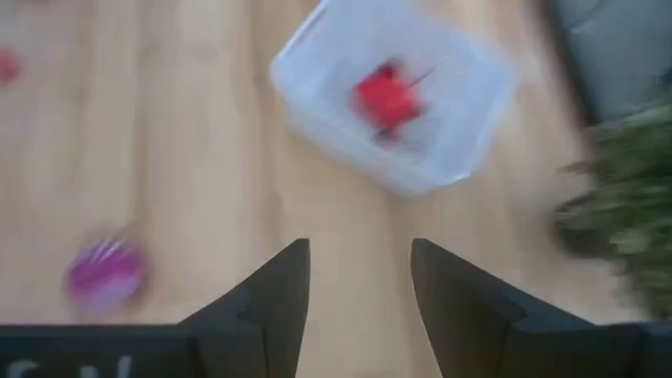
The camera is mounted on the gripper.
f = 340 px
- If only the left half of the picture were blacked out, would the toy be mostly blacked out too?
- yes
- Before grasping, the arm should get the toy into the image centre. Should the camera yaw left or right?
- left
